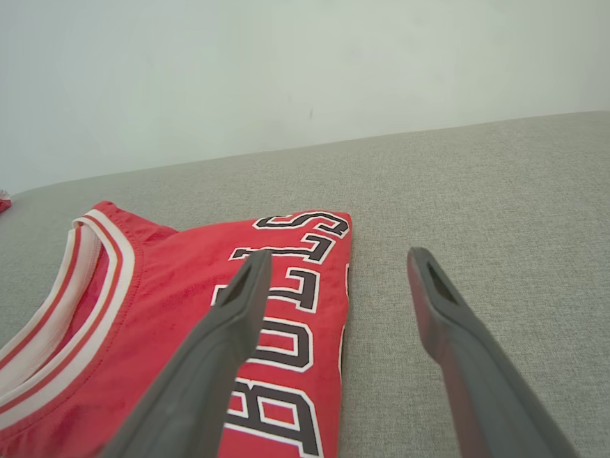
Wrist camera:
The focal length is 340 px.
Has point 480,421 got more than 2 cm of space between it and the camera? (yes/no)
Yes
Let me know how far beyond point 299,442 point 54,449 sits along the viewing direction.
Roughly 3.4 cm
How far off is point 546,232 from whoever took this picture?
Roughly 22.2 cm
